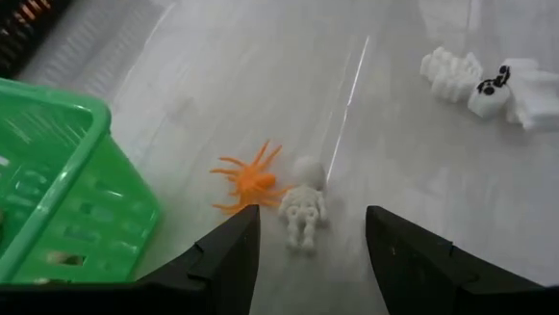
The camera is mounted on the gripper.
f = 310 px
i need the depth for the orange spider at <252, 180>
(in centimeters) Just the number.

13

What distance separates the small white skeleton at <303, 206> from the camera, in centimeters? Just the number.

11

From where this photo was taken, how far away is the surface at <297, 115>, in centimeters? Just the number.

14

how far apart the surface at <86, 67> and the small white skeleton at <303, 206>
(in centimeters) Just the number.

16

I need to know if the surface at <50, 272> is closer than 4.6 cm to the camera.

No.

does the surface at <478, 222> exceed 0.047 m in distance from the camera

Yes.

